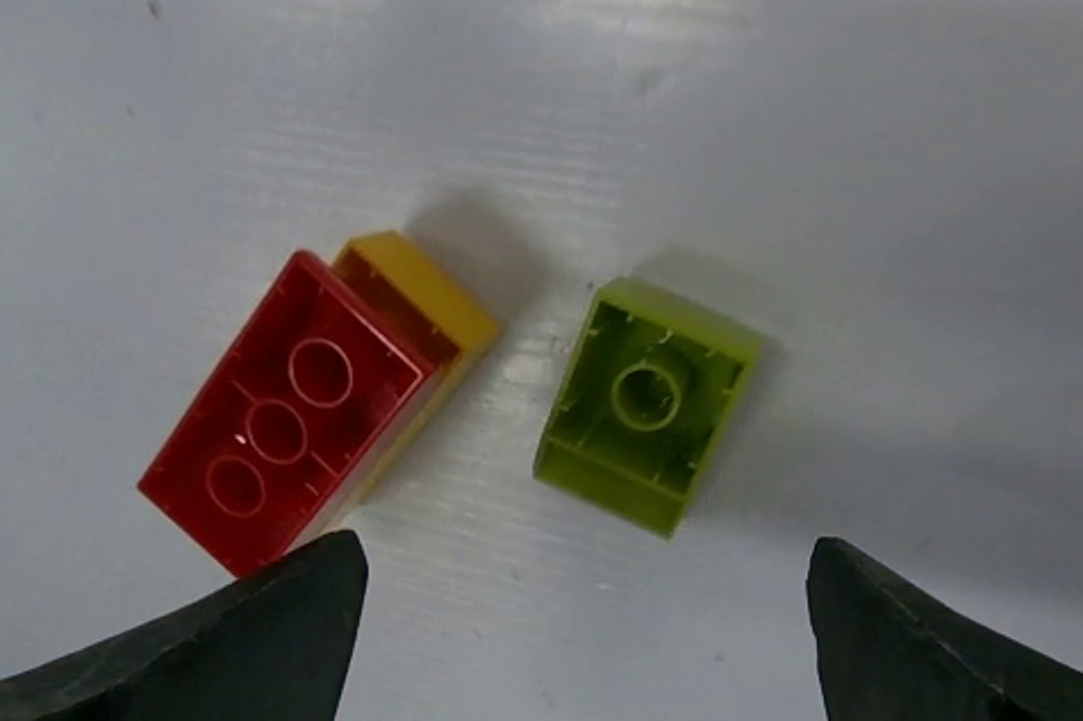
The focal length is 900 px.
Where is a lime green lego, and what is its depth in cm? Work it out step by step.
Pixel: (658, 371)
Endpoints: (597, 503), (688, 302)
Span in the image = √((688 - 597)² + (503 - 302)²) = 221 px
Real span ≈ 4.3 cm
Depth = focal length · real span / span in the image = 900 · 4.3 / 221 = 17.5 cm
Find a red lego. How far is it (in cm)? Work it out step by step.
Pixel: (331, 360)
Endpoints: (193, 536), (390, 288)
Span in the image = √((390 - 193)² + (536 - 288)²) = 317 px
Real span ≈ 6.1 cm
Depth = focal length · real span / span in the image = 900 · 6.1 / 317 = 17.3 cm
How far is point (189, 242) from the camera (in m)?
0.198
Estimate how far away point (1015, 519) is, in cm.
17.6
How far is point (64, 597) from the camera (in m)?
0.242
